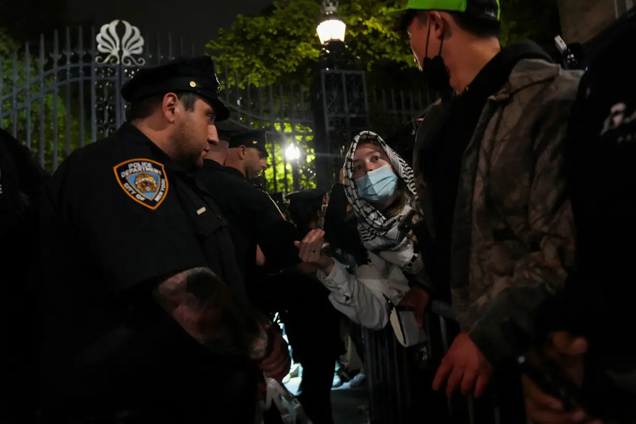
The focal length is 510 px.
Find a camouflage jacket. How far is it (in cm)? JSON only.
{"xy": [508, 204], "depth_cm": 100.2}
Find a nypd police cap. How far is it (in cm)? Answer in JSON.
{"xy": [179, 82], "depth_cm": 145.3}
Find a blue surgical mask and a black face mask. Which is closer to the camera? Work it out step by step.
Blue surgical mask: at (377, 184), depth: about 175.5 cm
Black face mask: at (435, 69), depth: about 124.7 cm
Comparison: 124.7 < 175.5
Answer: black face mask
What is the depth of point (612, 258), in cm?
78.2
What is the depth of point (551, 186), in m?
0.923
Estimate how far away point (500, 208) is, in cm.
102.0
